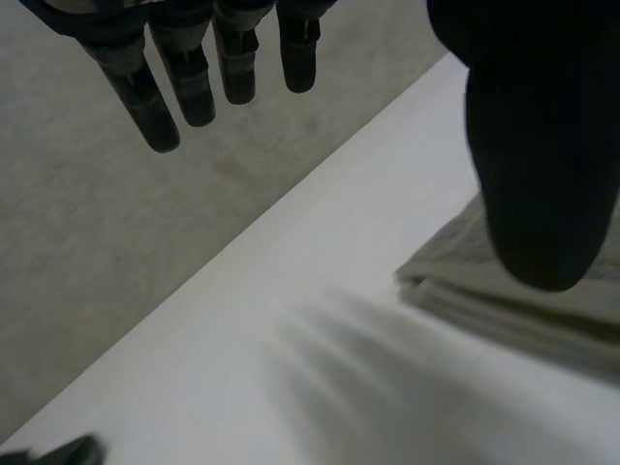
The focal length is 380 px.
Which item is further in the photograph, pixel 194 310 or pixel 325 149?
pixel 325 149

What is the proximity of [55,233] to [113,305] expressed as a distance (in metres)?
0.141

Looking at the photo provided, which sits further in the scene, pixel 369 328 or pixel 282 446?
pixel 369 328

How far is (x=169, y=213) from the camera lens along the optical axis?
63.8 centimetres

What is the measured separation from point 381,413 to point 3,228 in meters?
0.592

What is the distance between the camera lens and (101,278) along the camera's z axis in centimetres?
60.2

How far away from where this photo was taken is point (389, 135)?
24.56 inches

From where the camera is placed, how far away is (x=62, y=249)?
1.885ft

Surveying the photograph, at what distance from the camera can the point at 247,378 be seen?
1.025 feet

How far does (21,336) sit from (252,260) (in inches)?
14.51

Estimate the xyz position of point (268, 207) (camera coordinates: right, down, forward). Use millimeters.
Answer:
(-79, -52, 716)

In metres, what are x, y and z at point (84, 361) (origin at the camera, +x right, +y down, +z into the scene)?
(-0.362, 0.202, 0.603)

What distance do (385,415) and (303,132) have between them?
605mm

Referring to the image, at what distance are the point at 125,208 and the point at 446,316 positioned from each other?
0.540 m

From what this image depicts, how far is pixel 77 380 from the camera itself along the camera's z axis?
1.938ft

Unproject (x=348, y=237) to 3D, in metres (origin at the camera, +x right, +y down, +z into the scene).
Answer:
(0.040, 0.002, 0.407)

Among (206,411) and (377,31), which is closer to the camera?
(206,411)

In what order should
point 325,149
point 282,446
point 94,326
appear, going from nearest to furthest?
point 282,446 → point 94,326 → point 325,149

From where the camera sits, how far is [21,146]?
1.770ft

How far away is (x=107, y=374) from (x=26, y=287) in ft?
0.603

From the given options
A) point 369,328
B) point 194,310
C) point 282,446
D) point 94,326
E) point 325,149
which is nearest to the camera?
point 282,446

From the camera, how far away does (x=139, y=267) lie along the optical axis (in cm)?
62.5

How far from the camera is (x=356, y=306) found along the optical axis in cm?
30.0
